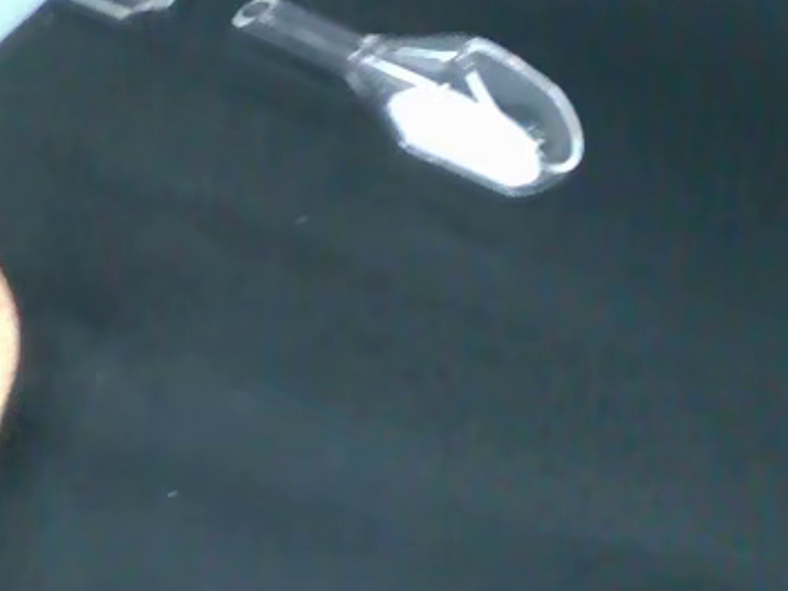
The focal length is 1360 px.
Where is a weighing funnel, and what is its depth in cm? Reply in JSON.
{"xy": [453, 101], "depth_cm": 40.2}
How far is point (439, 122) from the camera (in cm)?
40.2
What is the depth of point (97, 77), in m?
0.377
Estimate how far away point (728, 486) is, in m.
0.372
